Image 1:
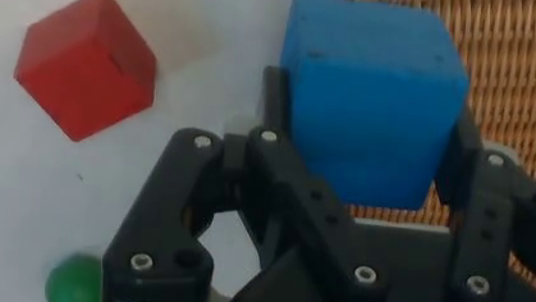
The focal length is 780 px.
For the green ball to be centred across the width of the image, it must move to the right.
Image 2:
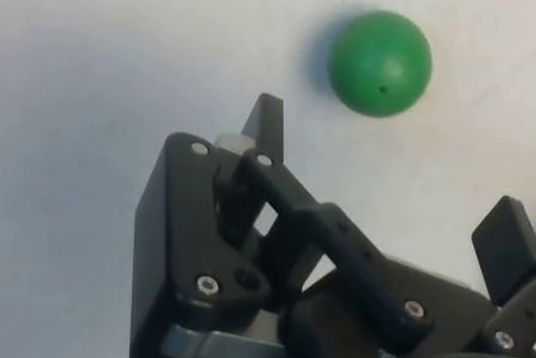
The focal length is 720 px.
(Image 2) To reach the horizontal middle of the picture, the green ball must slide left.
